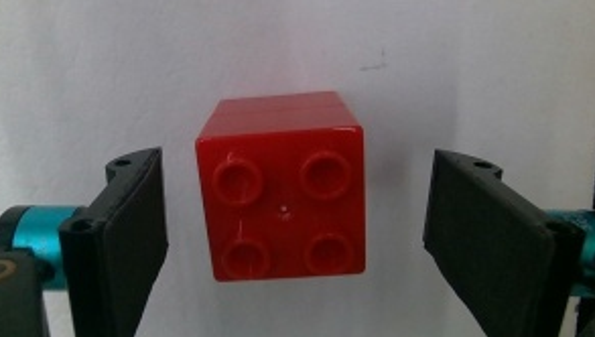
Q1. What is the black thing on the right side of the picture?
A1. It's one of the gripper's jaws.

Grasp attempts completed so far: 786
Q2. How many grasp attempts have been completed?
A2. 786 grasp attempts

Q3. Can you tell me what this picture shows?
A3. A red toy brick with four round studs sits on a pale surface between the two black jaws of a gripper.

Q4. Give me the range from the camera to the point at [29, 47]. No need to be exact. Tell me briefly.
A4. About 11 cm.

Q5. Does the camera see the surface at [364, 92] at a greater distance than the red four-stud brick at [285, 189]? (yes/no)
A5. Yes.

